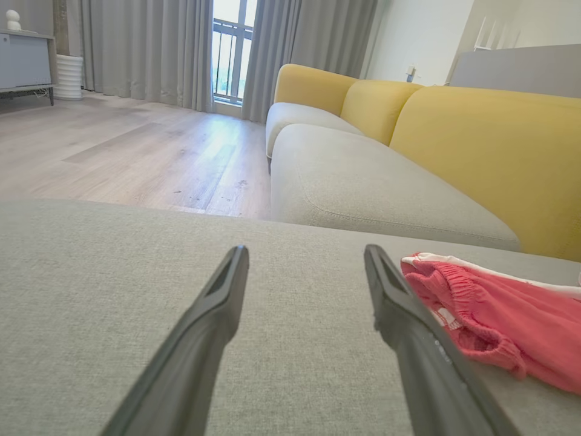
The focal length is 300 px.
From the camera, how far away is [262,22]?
10.327 ft

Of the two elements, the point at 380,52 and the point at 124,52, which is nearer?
the point at 380,52

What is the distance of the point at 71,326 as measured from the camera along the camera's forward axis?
19.5 centimetres

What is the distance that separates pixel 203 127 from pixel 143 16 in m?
1.479

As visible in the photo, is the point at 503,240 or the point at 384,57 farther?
the point at 384,57

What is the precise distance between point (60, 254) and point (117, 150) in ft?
5.389

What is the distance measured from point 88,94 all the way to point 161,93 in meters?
0.695

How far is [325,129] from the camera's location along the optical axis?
141.1 cm

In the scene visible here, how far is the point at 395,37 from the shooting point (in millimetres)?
2513

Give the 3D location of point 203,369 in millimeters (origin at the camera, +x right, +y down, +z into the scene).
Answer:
(-20, 34, 65)

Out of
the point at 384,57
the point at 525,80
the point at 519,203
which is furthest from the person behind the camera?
the point at 384,57

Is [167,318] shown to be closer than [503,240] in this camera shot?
Yes

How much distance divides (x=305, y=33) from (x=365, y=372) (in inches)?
143.47

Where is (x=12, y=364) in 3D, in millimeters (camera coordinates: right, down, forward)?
(-161, 85, 166)

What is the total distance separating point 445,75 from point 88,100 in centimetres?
296.9

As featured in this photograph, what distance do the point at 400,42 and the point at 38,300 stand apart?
2853 mm

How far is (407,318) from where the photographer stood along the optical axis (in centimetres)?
7.2

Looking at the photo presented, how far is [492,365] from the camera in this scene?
8.52 inches

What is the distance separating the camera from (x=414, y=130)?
4.520ft

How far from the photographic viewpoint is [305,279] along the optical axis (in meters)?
0.282

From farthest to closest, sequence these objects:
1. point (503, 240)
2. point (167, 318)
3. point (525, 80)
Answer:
point (525, 80)
point (503, 240)
point (167, 318)

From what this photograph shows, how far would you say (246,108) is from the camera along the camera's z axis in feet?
11.392

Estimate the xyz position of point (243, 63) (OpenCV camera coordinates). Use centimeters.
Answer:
(-53.5, -176.0, 345.7)
